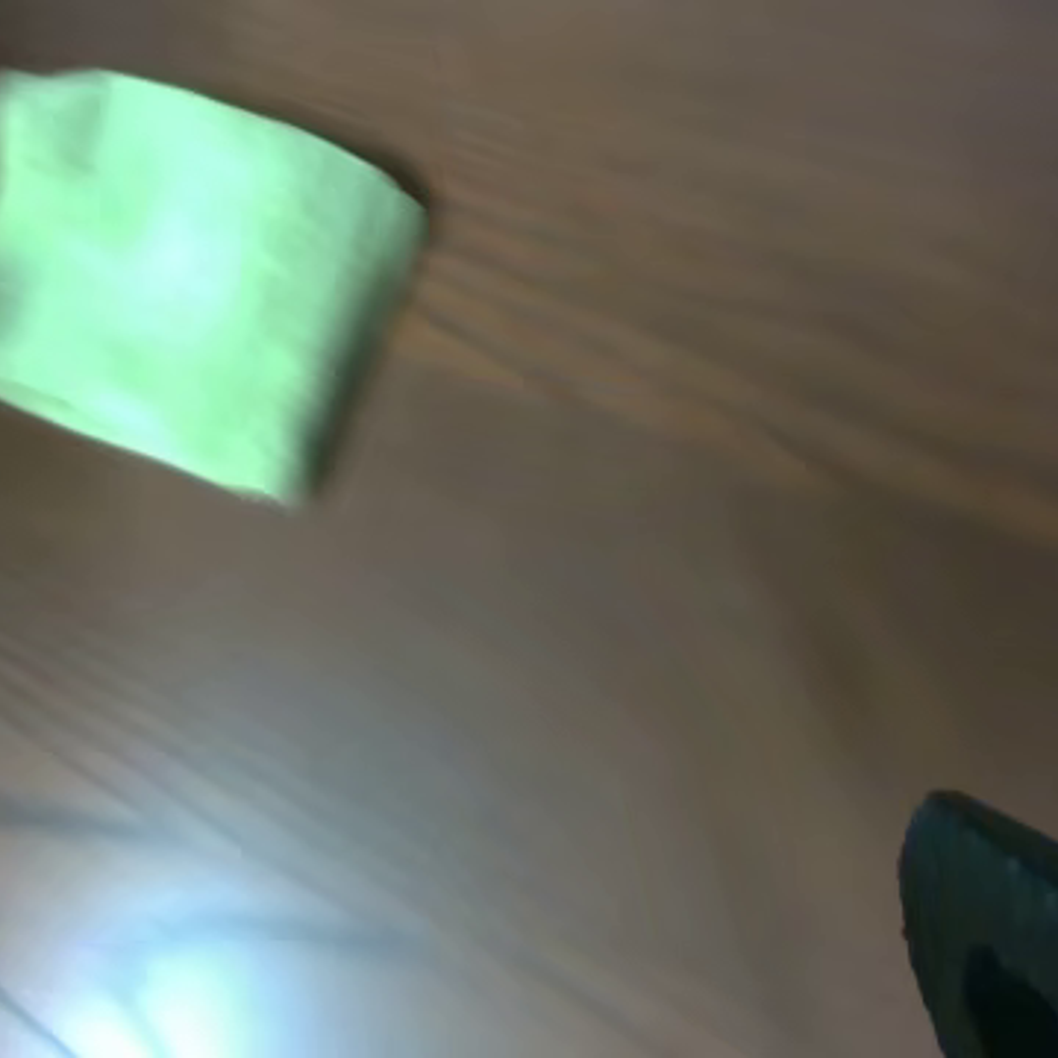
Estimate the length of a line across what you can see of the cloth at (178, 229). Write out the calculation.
Real size ~ 12.4 cm
Edges: (100, 436), (225, 106)
Size in pixels = sqrt((225 - 100)**2 + (436 - 106)**2) = 353 px
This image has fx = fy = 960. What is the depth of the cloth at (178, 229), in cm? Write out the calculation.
Depth = focal length * real size / size in pixels = 960 * 12.4 / 353 = 33.7 cm
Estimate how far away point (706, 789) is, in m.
0.28
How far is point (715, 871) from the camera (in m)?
0.28
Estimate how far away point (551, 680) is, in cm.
30.1
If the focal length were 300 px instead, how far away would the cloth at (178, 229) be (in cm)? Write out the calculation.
Depth = focal length * real size / size in pixels = 300 * 12.4 / 353 = 10.5 cm
